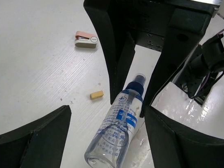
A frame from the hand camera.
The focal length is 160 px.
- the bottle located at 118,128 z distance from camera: 13 centimeters.
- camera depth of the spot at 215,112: 49 centimeters.
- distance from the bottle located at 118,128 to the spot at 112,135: 1 centimeter.
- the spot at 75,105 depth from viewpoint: 41 centimeters.
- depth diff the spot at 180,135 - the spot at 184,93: -41 centimeters.
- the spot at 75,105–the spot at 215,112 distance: 43 centimeters.
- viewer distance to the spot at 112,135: 13 centimeters.
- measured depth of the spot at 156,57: 51 centimeters.
